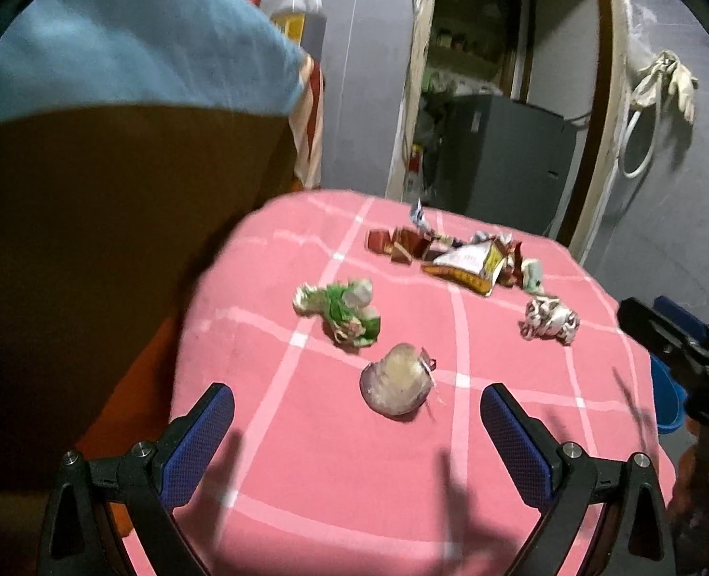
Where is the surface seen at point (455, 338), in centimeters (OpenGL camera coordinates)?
(7.0, -3.5, -19.5)

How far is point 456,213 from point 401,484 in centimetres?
130.1

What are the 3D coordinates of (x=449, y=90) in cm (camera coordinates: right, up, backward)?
(60.4, 127.4, -152.6)

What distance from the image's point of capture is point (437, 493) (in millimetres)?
114

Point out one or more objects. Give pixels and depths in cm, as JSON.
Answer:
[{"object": "silver crumpled wrapper", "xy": [549, 320], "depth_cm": 20.1}, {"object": "pink checked tablecloth", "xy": [333, 482], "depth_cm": 11.5}]

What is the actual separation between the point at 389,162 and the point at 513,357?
0.692 metres

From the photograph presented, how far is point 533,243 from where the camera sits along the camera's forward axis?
16.29 inches

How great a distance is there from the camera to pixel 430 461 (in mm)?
128

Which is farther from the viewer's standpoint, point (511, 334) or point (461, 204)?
point (461, 204)

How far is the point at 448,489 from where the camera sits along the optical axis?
11.6 cm

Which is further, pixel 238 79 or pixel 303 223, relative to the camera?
pixel 303 223

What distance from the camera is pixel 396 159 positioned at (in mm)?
755

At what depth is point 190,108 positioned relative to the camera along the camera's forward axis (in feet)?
0.464

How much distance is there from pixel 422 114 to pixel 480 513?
1.829 m

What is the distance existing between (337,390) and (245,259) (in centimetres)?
13.9

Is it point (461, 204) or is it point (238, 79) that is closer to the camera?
point (238, 79)

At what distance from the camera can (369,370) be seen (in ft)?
0.543

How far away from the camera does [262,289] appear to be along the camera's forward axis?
20.2 cm
